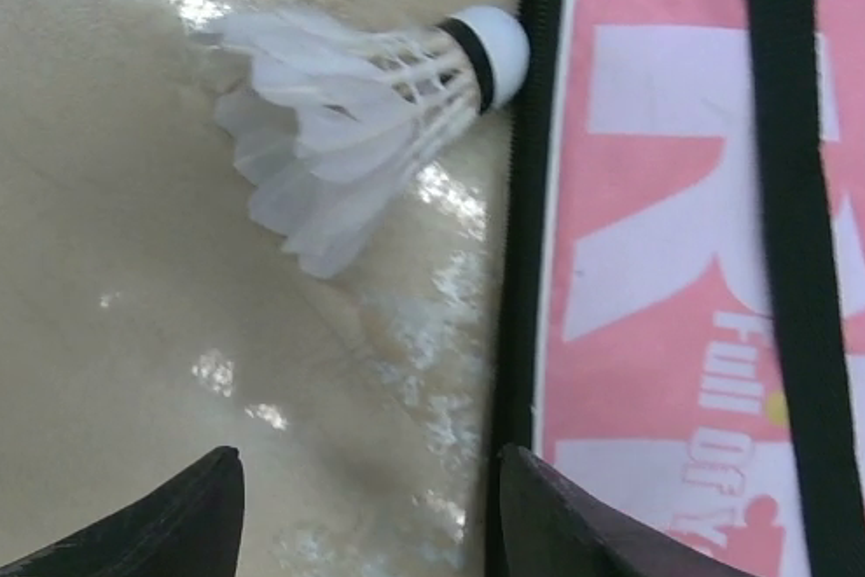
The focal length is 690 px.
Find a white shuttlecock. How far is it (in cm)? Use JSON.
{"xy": [341, 111], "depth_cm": 14.6}
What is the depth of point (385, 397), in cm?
22.1
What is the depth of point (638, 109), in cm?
18.5
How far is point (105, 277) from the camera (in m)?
0.205
